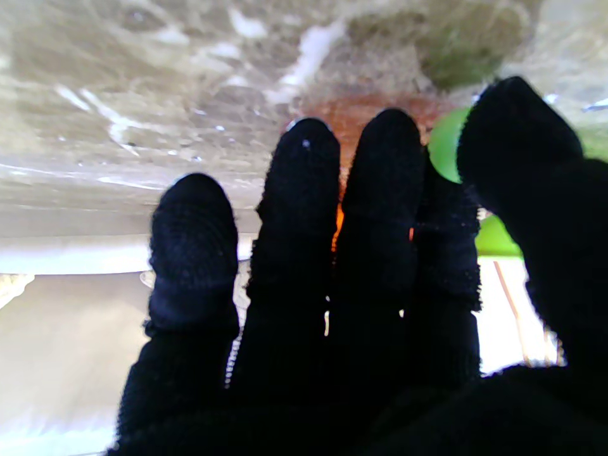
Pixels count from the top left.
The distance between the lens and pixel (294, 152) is 91 millimeters.
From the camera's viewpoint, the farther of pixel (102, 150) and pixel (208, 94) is pixel (102, 150).
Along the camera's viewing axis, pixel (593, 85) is 78 millimeters out.
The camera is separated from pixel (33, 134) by 140 millimeters.
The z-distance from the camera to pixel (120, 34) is 72 millimeters.
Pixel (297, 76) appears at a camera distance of 84 millimeters.
